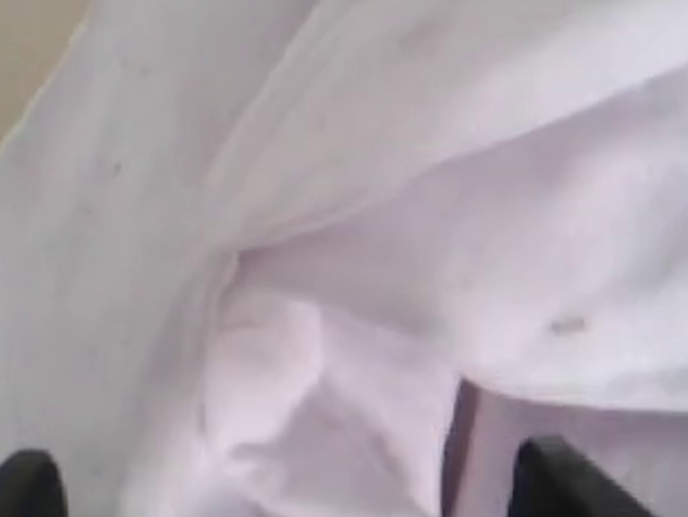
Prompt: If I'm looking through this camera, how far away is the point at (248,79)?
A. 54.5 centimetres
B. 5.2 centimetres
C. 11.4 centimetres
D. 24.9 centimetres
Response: D

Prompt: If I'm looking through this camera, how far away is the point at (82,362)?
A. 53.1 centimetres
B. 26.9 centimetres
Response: B

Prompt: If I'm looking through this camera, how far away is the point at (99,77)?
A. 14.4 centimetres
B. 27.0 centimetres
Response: B

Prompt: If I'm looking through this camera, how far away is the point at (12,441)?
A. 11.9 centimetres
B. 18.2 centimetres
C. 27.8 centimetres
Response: C

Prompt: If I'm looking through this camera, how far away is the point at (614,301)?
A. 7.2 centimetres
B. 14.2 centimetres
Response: B

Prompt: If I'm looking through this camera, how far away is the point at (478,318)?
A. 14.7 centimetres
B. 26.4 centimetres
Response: A

